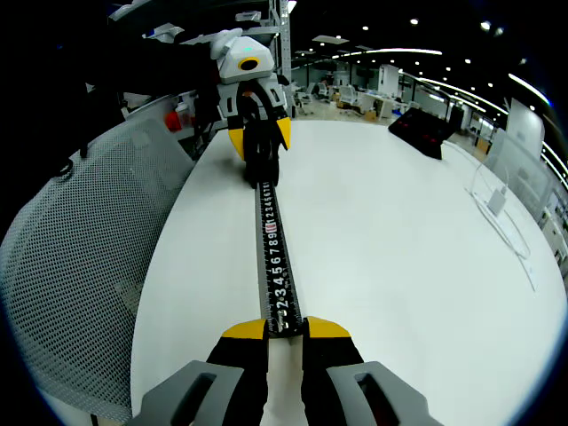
the point at (415, 345) distance to camera - 0.103m
range the point at (193, 106) to the point at (246, 218) - 1.144m
the point at (246, 218) camera distance - 0.213m
distance from the point at (390, 342) to the point at (415, 345) - 0.026m
camera-to-point at (180, 114) distance - 0.883m
farther target (the point at (193, 106), the point at (161, 193)) - the point at (193, 106)
